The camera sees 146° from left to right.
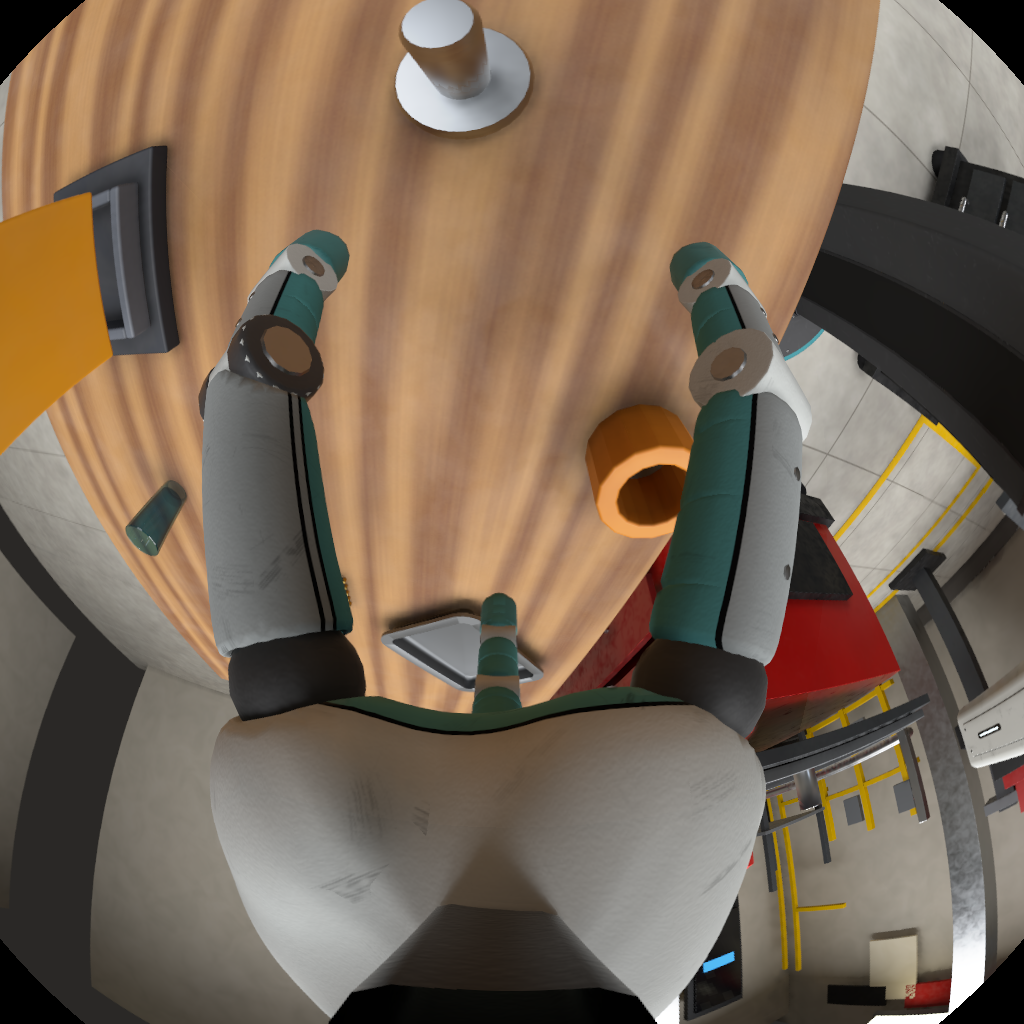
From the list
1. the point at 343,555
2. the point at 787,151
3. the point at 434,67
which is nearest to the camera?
the point at 434,67

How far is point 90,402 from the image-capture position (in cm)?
19.3

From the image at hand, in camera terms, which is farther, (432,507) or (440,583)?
(440,583)

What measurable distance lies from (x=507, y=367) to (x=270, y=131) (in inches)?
7.33

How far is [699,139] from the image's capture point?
0.115 m

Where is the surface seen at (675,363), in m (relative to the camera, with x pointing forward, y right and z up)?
(0.202, 0.092, 0.083)

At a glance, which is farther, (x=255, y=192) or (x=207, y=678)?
(x=207, y=678)

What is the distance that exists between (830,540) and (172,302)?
1623 millimetres

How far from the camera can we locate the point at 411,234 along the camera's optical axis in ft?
0.509

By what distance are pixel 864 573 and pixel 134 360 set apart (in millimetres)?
3052

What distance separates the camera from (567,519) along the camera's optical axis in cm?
28.7

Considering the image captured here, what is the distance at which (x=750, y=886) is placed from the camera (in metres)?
2.674

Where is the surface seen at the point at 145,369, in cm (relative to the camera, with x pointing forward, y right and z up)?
(18.5, -25.7, 10.0)

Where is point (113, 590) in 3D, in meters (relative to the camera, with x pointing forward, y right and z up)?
(2.063, -3.228, -0.636)

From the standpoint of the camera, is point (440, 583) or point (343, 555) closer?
point (343, 555)

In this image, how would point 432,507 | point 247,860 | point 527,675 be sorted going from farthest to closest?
point 527,675 > point 432,507 > point 247,860

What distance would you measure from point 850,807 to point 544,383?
14.980ft

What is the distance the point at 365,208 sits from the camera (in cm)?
14.4

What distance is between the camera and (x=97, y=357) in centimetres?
11.1

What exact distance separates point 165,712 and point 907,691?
281.15 inches

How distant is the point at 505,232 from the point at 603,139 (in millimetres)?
67

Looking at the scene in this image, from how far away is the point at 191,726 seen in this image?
9.913 feet

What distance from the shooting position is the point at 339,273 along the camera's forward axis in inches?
3.33
